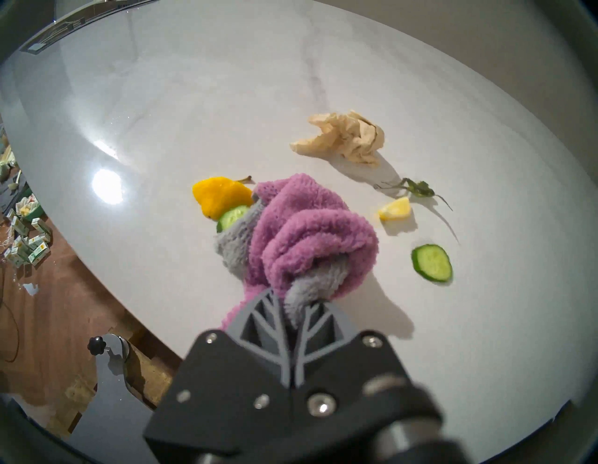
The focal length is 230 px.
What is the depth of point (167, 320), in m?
0.104
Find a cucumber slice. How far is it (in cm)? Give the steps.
Pixel: (233, 218)
Edges: (216, 229), (244, 205)
Span in pixels = sqrt((244 - 216)^2 + (229 - 205)^2) = 37 px
Actual span: about 2.1 cm
Depth = focal length * actual span / span in pixels = 230 * 2.1 / 37 = 13.1 cm
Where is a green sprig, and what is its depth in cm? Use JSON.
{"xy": [418, 190], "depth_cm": 17.7}
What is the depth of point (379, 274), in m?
0.135
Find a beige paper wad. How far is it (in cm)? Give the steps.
Pixel: (343, 138)
Edges: (335, 154), (341, 113)
Span in pixels = sqrt((341 - 335)^2 + (154 - 113)^2) = 41 px
Actual span: about 3.1 cm
Depth = focal length * actual span / span in pixels = 230 * 3.1 / 41 = 17.4 cm
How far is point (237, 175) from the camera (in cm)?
15.7
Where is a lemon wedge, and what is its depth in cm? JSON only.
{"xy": [395, 209], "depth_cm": 15.7}
